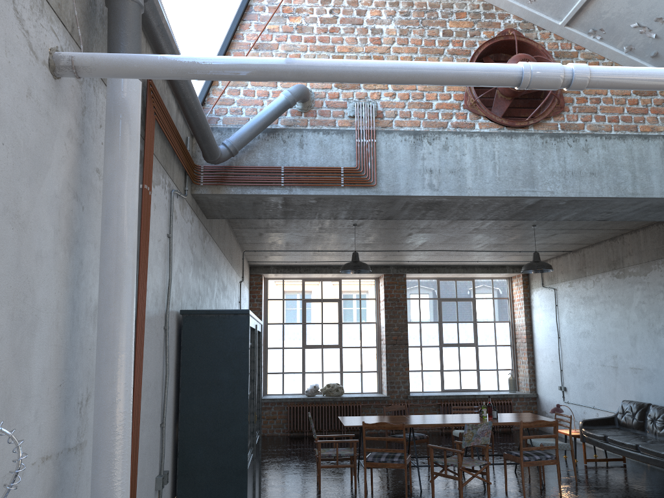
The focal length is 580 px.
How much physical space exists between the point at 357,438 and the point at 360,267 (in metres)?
5.34

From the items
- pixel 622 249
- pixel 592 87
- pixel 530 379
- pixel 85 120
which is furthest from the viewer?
pixel 530 379

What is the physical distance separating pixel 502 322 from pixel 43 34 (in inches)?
550

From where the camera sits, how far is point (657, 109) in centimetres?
606

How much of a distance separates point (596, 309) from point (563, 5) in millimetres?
6987

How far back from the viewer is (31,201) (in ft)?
6.80

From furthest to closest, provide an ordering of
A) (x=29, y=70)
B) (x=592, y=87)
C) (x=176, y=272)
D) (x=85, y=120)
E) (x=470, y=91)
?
(x=470, y=91) → (x=176, y=272) → (x=85, y=120) → (x=592, y=87) → (x=29, y=70)

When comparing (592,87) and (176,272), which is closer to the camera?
(592,87)

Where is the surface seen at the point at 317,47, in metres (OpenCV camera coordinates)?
(-0.15, -2.06, 5.89)

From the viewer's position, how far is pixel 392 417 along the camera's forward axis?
8.82m

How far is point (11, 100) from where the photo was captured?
6.30 ft

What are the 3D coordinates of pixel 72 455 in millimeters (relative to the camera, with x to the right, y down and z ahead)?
(-1113, 885, 2465)

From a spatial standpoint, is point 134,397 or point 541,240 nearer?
point 134,397

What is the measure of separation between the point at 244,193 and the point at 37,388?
11.5ft

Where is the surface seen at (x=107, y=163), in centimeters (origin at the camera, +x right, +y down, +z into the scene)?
(-95, -36, 244)

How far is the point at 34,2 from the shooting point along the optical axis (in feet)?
6.88

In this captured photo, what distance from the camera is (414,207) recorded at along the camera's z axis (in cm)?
606

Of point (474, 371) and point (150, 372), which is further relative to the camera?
point (474, 371)

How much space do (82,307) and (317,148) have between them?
11.2 feet

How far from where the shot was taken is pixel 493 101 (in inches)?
245

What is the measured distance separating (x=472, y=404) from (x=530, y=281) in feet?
10.9

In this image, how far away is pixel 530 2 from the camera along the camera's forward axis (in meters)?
5.89

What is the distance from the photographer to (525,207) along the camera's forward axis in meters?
6.12
